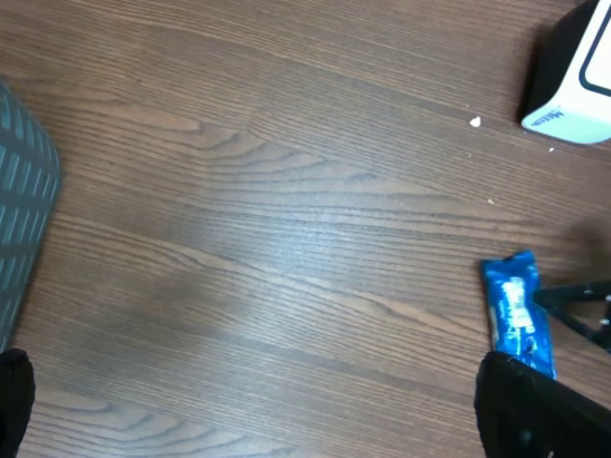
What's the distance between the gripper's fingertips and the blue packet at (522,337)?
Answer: Approx. 424 mm
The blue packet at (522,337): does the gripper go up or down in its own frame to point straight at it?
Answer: Down
